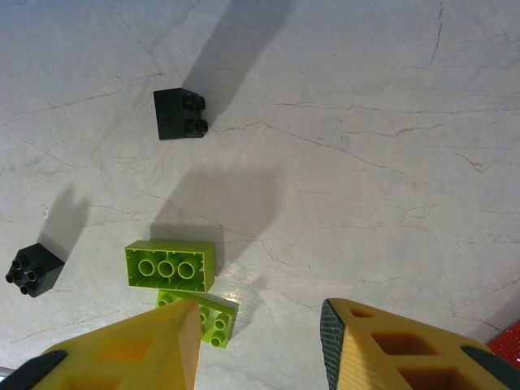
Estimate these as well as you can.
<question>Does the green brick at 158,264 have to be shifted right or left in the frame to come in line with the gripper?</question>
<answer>Right.</answer>
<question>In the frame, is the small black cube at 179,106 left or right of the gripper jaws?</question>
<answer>Left.</answer>
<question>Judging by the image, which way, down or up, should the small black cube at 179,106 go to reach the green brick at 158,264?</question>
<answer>Down.</answer>
